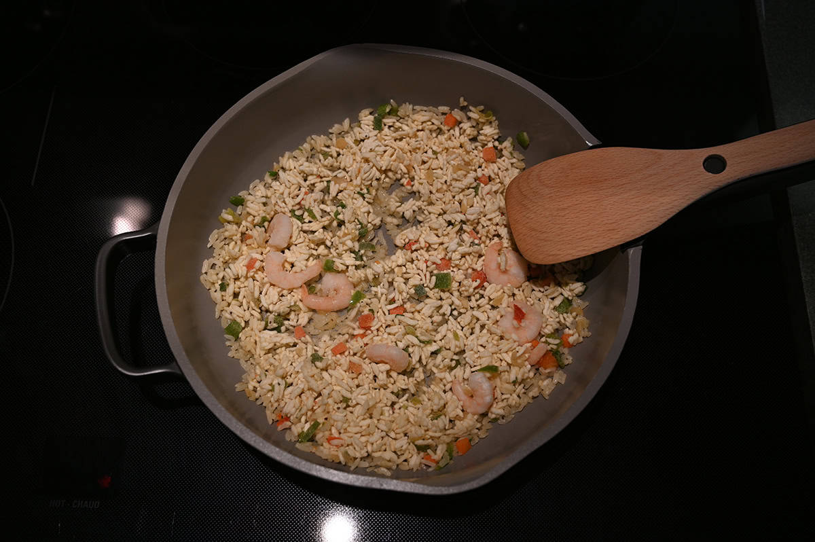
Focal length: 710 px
Query: Does the frying pan seen at (280, 134) measure wider than 20in across?
Result: No.
Query: Which is at a greater distance from the camera, the frying pan seen at (280, 134) or the pan handle seen at (106, 290)?
Result: The frying pan.
Query: What's the camera depth reading for the shrimp seen at (285, 276)? A rough figure will do.
Result: 17in.
